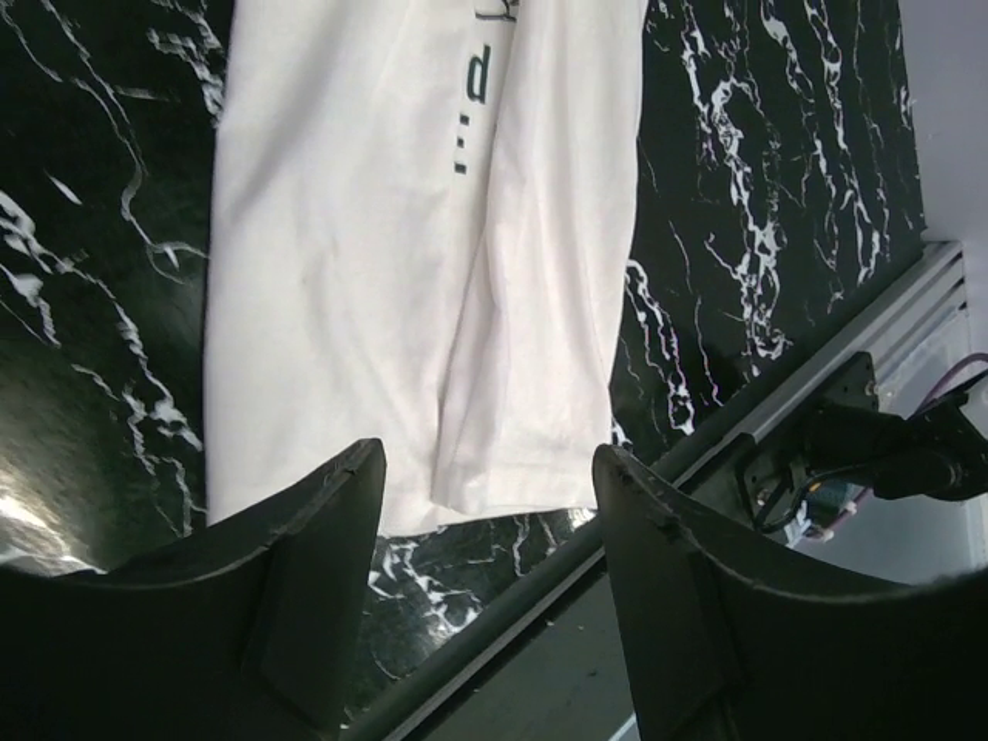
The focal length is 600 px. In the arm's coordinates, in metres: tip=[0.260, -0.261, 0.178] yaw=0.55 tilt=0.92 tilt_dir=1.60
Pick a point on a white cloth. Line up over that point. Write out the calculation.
White cloth: at (417, 270)
Where the gripper would land: (305, 384)
Offset right in the picture ≈ 0.059 m
Offset up in the picture ≈ 0.056 m
Picture right, in the arm's axes = (cos(yaw), sin(yaw)) = (cos(0.55), sin(0.55)) = (0.853, 0.523)
Picture up, in the arm's axes = (-sin(yaw), cos(yaw)) = (-0.523, 0.853)
Move = offset right × picture right + offset up × picture up = 0.059 × (0.853, 0.523) + 0.056 × (-0.523, 0.853) = (0.021, 0.079) m
New position = tip + move = (0.260, -0.261) + (0.021, 0.079) = (0.281, -0.182) m
Length of the move = √(0.021² + 0.079²) = 0.082 m
Lined up before the move (within 0.02 m)? 0.082 ≥ 0.02, so no
